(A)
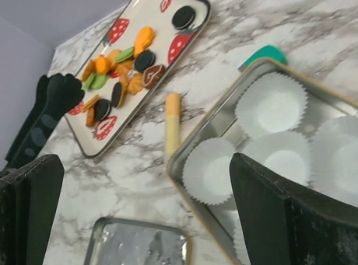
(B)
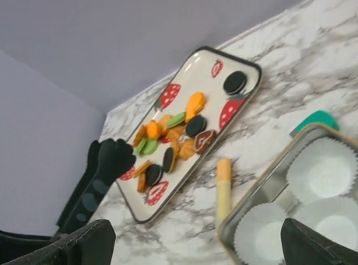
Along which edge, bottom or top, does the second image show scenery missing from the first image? Top.
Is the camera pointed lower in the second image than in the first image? No.
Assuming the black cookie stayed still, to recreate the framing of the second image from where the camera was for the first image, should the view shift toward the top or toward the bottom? Toward the top.
